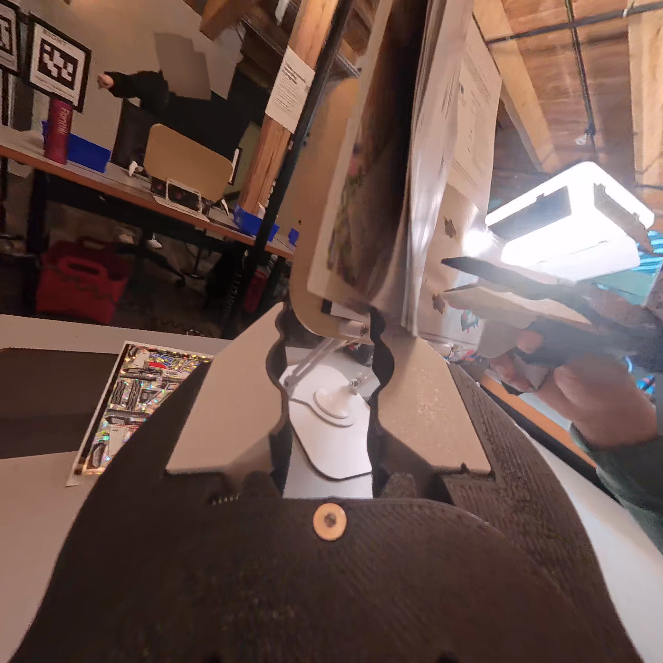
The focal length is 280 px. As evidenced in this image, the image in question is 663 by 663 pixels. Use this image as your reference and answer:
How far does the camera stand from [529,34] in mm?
2322

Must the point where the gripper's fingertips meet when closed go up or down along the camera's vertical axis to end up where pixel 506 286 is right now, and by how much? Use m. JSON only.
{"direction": "up", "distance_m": 0.029}

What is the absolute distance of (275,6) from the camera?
13.247 ft

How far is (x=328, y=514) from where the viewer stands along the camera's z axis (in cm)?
5.2

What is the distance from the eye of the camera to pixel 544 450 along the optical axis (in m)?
0.675

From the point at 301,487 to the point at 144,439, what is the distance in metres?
0.250

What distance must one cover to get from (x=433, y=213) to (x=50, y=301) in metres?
1.822

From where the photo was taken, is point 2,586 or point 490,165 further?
point 490,165

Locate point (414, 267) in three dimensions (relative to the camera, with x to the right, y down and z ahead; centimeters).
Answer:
(3.0, -2.3, 10.0)

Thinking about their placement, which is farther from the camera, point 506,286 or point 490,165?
point 490,165

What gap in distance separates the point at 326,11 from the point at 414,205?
9.632ft

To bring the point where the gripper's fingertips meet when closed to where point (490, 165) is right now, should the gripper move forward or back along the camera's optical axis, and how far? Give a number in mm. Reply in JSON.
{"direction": "forward", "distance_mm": 287}

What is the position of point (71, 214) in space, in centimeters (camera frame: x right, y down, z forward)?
(-229.5, -103.2, 245.7)

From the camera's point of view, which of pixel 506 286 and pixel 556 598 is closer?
pixel 556 598

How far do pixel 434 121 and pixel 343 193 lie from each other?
3.7 centimetres

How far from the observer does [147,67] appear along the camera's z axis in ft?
15.073

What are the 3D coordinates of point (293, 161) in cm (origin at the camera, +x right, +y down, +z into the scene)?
(-15.5, -69.8, 114.2)

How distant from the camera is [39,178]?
1.156 meters

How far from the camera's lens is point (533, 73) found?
319.6 cm

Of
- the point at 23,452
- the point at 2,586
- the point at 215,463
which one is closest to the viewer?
the point at 215,463

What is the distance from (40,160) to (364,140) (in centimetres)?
143.5

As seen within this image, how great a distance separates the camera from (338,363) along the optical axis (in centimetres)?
58.6

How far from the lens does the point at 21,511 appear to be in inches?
6.86

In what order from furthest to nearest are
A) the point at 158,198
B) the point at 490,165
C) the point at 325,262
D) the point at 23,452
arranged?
the point at 158,198 → the point at 490,165 → the point at 23,452 → the point at 325,262

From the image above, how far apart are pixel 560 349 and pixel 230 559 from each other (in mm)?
257

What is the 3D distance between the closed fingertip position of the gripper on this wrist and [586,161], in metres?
0.588

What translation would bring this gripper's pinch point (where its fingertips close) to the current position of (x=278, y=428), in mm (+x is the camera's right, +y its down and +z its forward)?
(-14, 39, -81)
